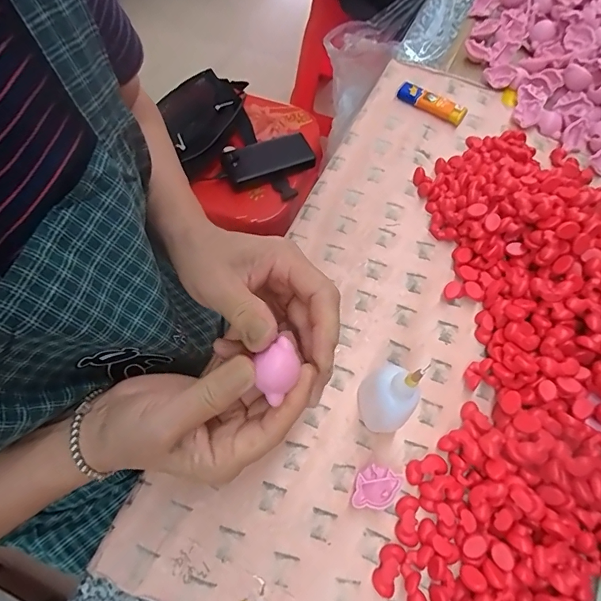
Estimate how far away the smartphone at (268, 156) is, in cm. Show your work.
Edge pixels: (223, 169), (312, 149)
True size parallel to the image plane ≈ 15.4 cm
Size in the image = √((312 - 223)² + (169 - 149)²) = 91 px
Focal length ≈ 420 px
Distance = focal length · true size / size in the image = 420 · 15.4 / 91 = 71.1 cm
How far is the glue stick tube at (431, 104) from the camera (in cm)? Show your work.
Edge pixels: (399, 87), (463, 118)
True size parallel to the image plane ≈ 8.0 cm
Size in the image = √((463 - 399)² + (118 - 87)²) = 71 px
Distance = focal length · true size / size in the image = 420 · 8.0 / 71 = 47.3 cm
